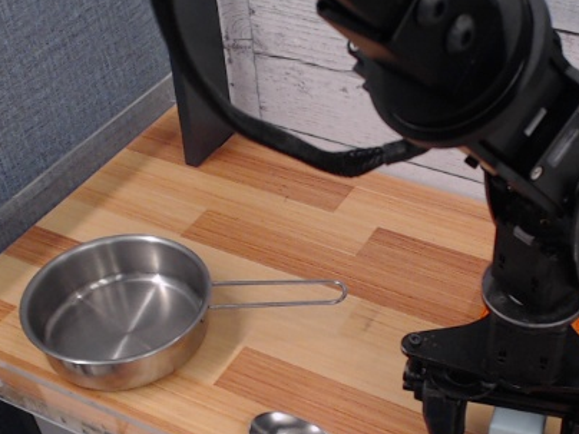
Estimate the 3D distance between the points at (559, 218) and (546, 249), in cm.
2.3
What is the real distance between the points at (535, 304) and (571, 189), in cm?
6.2
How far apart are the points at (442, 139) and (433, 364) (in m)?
0.177
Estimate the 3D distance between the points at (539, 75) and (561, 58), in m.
0.034
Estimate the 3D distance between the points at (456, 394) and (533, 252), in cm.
9.4
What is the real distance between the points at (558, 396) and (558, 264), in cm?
9.3
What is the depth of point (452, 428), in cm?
38.8
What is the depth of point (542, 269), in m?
0.303
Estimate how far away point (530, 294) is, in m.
0.316
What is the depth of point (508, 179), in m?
0.247
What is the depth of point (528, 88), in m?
0.205
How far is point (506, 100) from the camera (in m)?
0.207
